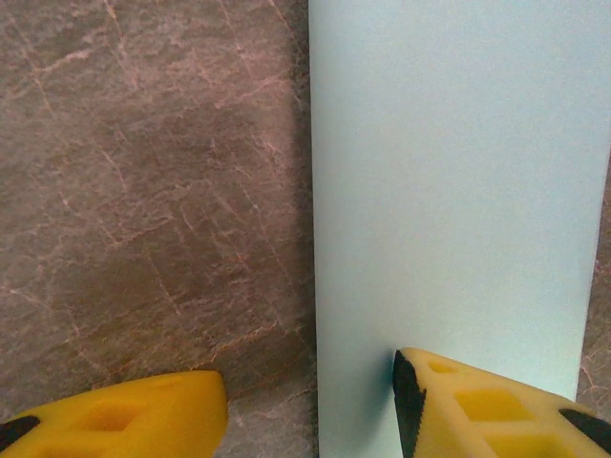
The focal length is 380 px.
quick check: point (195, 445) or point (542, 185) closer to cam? Point (195, 445).
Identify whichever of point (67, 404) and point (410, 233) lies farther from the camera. Point (410, 233).
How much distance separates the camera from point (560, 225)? ~10.7cm.
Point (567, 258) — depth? ~11.1cm.
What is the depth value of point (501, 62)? ~9.1cm.
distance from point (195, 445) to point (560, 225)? ~11.1cm.
